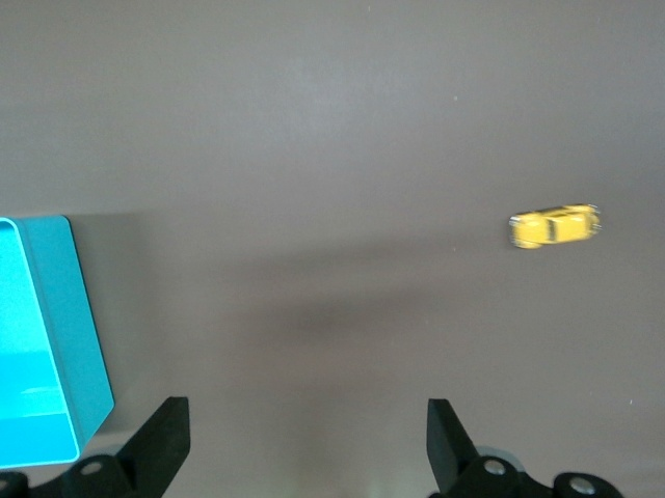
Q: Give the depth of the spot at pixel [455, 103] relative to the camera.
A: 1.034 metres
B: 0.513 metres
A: B: 0.513 metres
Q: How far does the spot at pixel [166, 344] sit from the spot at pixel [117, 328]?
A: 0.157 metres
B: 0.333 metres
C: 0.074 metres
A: C: 0.074 metres
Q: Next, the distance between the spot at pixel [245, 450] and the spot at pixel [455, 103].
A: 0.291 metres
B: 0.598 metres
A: B: 0.598 metres
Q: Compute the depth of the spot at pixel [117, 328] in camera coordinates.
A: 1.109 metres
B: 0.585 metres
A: B: 0.585 metres
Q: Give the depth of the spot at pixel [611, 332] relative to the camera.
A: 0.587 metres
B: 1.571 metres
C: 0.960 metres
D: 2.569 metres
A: A: 0.587 metres
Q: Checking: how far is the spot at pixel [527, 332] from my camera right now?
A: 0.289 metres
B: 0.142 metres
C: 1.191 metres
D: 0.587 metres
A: D: 0.587 metres
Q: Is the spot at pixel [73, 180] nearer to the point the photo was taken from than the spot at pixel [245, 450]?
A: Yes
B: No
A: A: Yes
